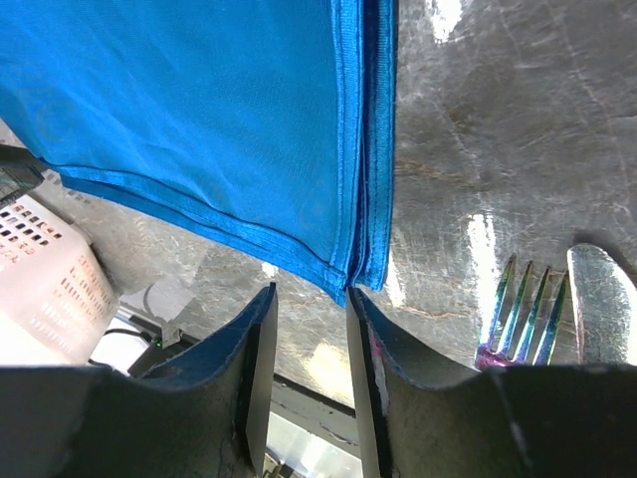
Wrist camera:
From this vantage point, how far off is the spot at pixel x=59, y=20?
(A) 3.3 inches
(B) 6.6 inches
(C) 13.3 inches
B
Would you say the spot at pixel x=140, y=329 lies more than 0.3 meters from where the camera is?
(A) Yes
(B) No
A
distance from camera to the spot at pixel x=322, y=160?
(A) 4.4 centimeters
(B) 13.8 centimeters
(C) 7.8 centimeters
B
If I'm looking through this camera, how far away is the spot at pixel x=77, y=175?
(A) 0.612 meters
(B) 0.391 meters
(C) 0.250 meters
C
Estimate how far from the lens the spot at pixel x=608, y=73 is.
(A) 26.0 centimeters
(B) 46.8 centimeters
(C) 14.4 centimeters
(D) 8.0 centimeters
D
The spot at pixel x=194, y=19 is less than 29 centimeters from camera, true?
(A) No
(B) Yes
B
